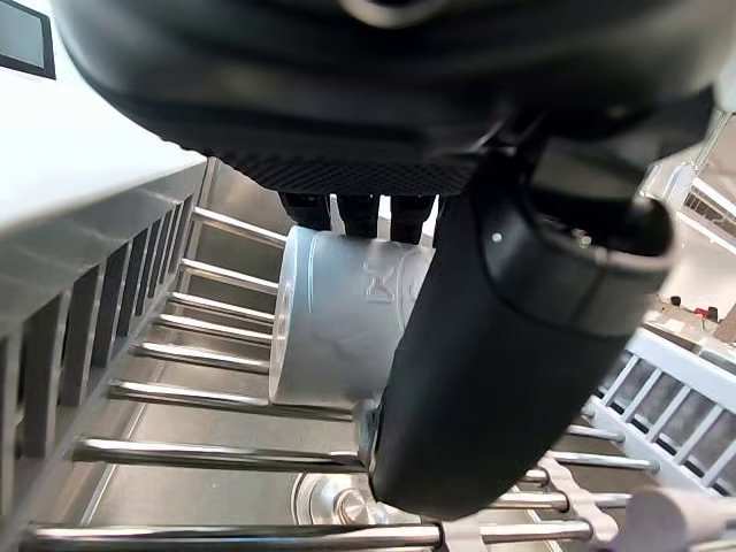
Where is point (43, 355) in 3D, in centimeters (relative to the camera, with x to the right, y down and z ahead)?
(-7.4, 1.4, 7.3)

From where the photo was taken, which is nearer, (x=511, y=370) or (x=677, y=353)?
(x=511, y=370)

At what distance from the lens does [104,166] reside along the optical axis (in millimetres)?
107

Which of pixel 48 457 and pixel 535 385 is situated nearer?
pixel 535 385

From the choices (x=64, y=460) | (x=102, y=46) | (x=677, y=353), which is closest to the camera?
(x=102, y=46)

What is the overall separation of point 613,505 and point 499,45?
19.3 cm

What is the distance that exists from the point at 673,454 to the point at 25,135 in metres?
0.382

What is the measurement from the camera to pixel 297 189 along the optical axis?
0.078 metres

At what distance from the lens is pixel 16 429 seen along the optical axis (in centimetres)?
7.6

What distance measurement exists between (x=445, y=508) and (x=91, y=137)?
0.190 m

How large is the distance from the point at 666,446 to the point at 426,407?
0.910ft

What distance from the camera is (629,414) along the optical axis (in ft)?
0.884

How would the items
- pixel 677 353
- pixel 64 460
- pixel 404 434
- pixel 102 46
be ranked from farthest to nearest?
pixel 677 353 → pixel 64 460 → pixel 404 434 → pixel 102 46

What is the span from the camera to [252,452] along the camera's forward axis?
10.0 centimetres

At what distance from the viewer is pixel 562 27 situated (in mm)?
39

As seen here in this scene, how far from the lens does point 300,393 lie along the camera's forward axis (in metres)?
0.104

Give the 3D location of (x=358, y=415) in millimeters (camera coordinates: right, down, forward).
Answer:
(-8, 36, 99)

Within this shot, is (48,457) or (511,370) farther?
(48,457)

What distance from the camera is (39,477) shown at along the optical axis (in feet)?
0.269

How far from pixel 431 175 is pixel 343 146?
0.064 feet

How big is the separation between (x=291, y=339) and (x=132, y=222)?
0.062 meters

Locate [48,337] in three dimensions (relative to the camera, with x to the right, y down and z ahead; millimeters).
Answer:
(-72, 10, 73)

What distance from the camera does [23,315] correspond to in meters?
0.063
